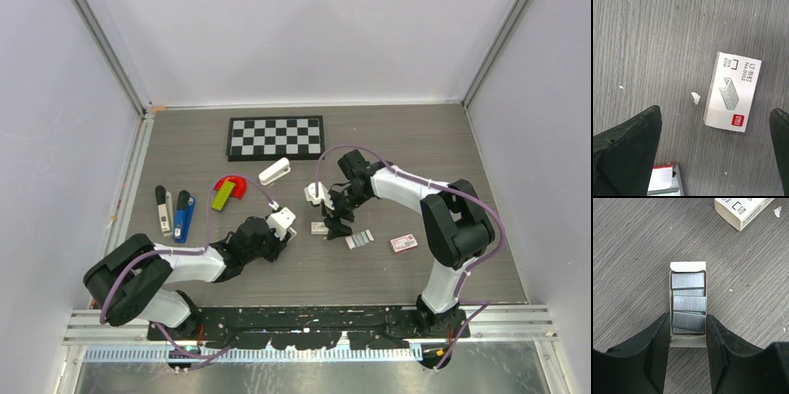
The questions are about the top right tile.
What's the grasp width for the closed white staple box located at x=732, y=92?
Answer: Roughly 3.2 cm.
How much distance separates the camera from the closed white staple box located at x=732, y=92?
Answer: Roughly 15.9 cm.
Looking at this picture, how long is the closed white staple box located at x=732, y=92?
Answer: Roughly 5.3 cm.
